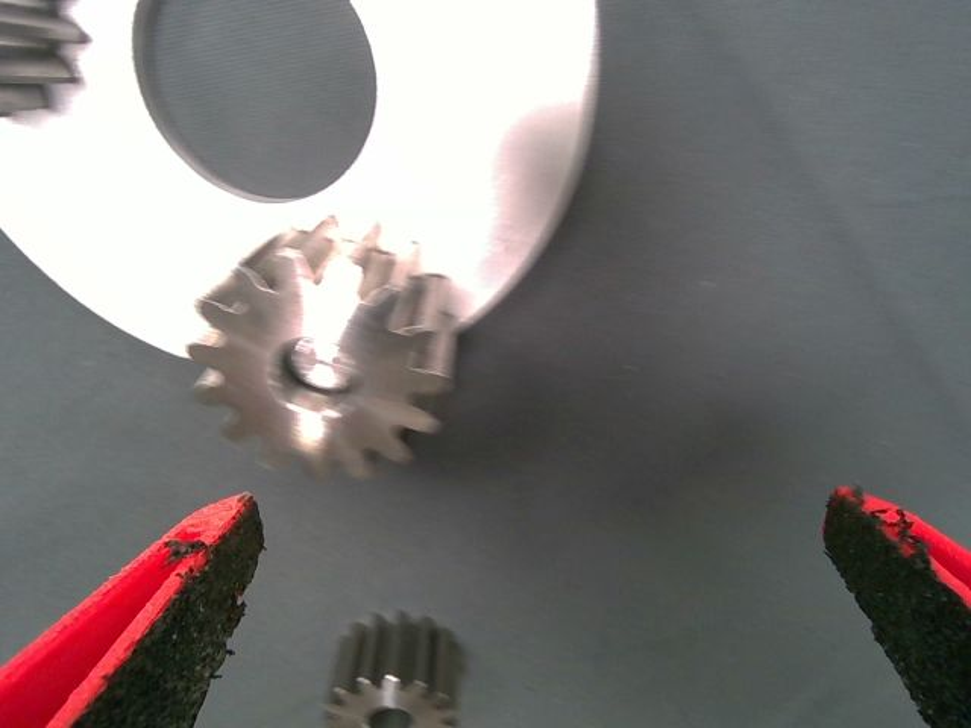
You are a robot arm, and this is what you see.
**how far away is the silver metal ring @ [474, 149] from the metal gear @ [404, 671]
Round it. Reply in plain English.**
~0.15 m

